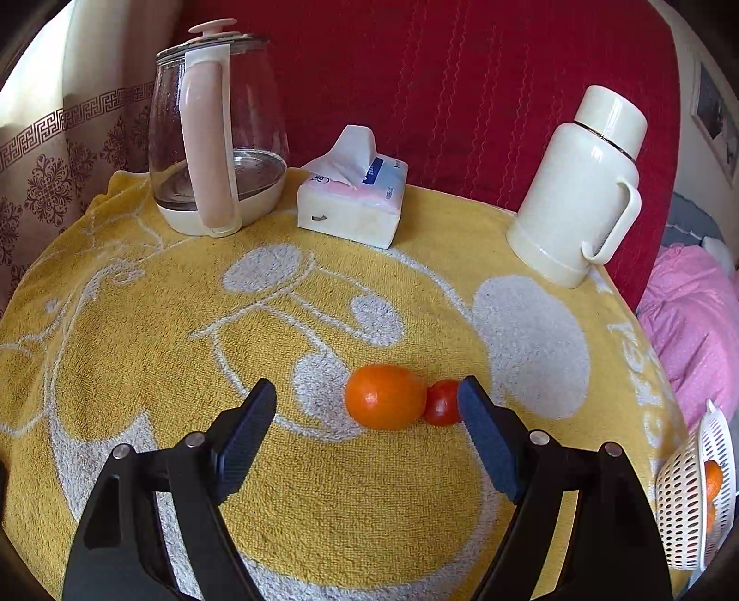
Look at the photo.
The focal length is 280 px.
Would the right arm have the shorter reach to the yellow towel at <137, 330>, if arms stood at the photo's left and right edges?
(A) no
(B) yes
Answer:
A
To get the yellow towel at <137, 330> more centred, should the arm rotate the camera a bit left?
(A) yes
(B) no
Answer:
A
